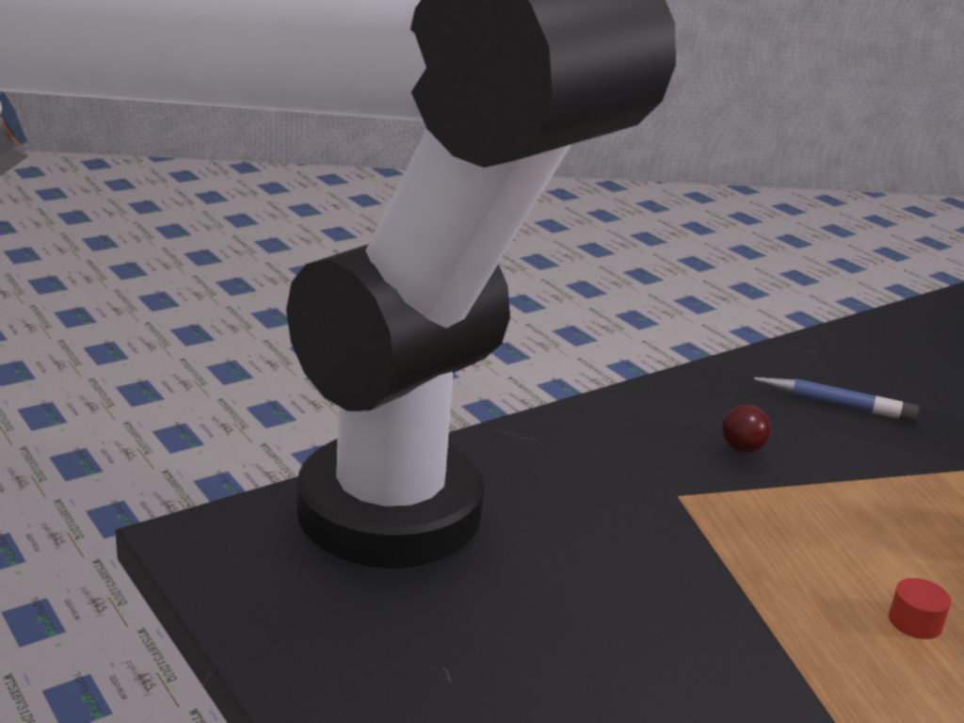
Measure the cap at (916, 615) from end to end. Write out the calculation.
Physical size ≈ 4.0 cm
Endpoints: (911, 635), (928, 580)
Apparent size = √((928 - 911)² + (635 - 580)²) = 58 px
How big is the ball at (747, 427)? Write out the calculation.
Physical size ≈ 3.8 cm
Endpoints: (729, 445), (763, 412)
Apparent size = √((763 - 729)² + (445 - 412)²) = 47 px
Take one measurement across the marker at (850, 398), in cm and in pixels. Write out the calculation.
Physical size ≈ 14.4 cm
Endpoints: (754, 378), (917, 413)
Apparent size = √((917 - 754)² + (413 - 378)²) = 167 px
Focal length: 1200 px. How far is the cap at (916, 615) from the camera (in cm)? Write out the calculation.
Distance from the camera = focal length × physical size / apparent size = 1200 × 4.0 / 58 = 82.8 cm
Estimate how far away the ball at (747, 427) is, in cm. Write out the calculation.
Distance from the camera = focal length × physical size / apparent size = 1200 × 3.8 / 47 = 97.0 cm
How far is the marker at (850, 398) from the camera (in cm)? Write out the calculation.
Distance from the camera = focal length × physical size / apparent size = 1200 × 14.4 / 167 = 103.5 cm
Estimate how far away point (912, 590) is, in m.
0.811
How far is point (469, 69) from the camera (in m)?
0.627
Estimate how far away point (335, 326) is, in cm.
76.8
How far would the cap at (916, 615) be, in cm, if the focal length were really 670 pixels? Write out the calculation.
Distance from the camera = focal length × physical size / apparent size = 670 × 4.0 / 58 = 46.2 cm
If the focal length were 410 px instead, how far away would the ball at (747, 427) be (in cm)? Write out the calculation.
Distance from the camera = focal length × physical size / apparent size = 410 × 3.8 / 47 = 33.1 cm
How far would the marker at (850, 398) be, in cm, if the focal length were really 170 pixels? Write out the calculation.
Distance from the camera = focal length × physical size / apparent size = 170 × 14.4 / 167 = 14.7 cm
